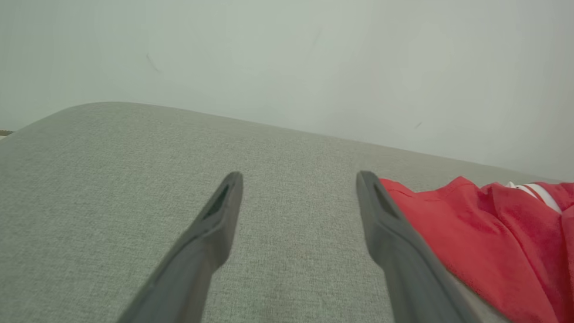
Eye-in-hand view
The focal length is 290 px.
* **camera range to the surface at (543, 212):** 9.7 in.
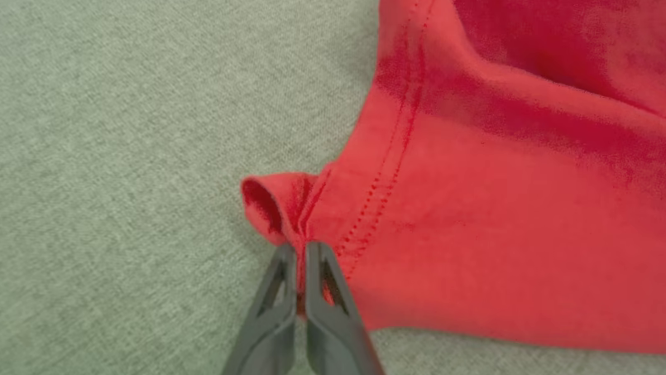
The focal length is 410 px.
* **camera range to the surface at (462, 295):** 4.4 in.
